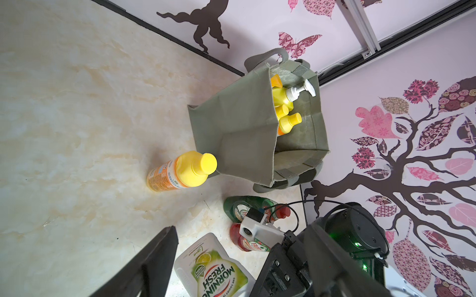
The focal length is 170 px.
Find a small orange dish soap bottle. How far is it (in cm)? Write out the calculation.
Pixel: (184, 172)
Opposite edges: (175, 159), (189, 187)
Size in pixels = √((189 - 175)² + (187 - 159)²) = 31 px
Physical size ≈ 4.7 cm
Depth = focal length · physical size / size in pixels = 170 · 4.7 / 31 = 25.8 cm
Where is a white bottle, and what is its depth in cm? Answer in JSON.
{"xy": [210, 274], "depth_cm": 26.4}
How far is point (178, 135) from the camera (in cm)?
46.5
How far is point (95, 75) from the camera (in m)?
0.368
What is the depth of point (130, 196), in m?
0.360
